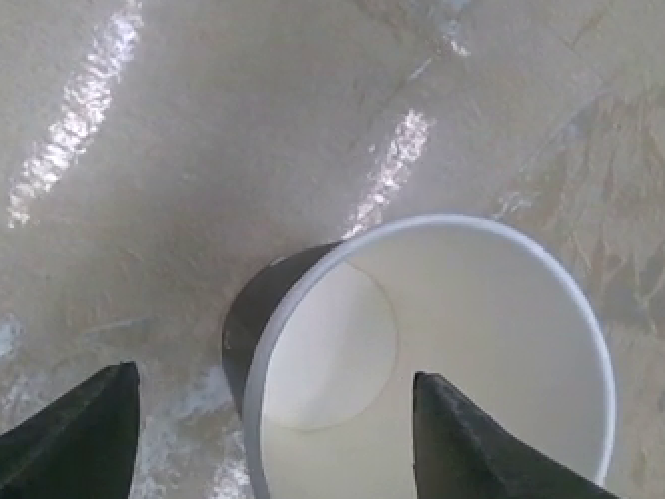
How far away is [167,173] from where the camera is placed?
25.6cm

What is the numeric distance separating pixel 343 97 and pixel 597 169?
0.346 ft

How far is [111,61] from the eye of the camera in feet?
0.819

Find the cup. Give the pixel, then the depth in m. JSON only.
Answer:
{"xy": [363, 473], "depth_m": 0.267}

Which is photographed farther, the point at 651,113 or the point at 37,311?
the point at 651,113

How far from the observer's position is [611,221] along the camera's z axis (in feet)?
1.004

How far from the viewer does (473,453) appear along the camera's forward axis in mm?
100

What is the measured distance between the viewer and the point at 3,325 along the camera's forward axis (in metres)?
0.244

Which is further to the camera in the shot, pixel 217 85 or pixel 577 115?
pixel 577 115

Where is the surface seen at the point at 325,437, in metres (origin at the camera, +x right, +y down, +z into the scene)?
(-0.003, 0.067, 0.277)

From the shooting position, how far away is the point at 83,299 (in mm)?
251

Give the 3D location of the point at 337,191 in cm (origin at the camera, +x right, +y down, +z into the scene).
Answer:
(0.2, -2.0, 27.4)

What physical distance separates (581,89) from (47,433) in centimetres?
25.1

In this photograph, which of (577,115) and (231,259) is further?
(577,115)

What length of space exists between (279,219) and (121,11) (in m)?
0.085

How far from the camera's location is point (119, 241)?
0.830 ft

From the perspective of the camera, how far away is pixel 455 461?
4.22 inches

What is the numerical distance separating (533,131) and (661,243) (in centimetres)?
7.3
